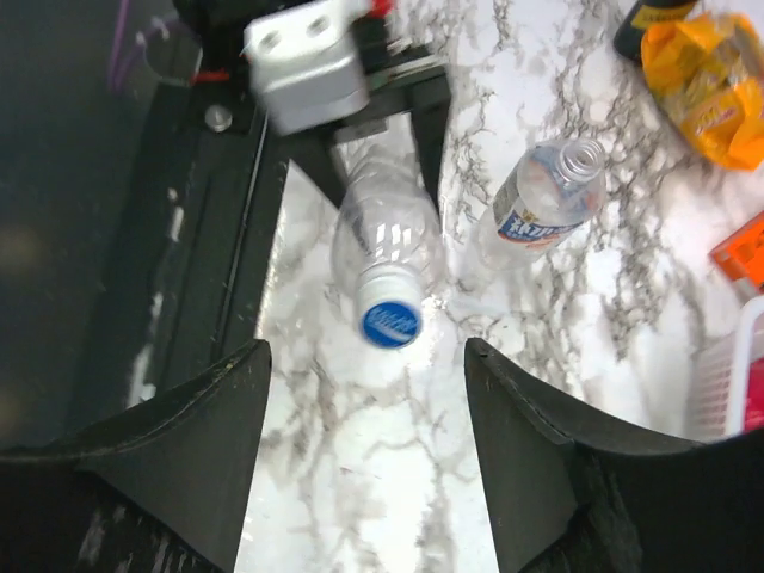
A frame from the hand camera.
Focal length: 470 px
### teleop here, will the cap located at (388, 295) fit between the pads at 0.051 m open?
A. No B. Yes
B.

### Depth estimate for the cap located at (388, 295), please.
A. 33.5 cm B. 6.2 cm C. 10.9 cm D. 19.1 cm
D.

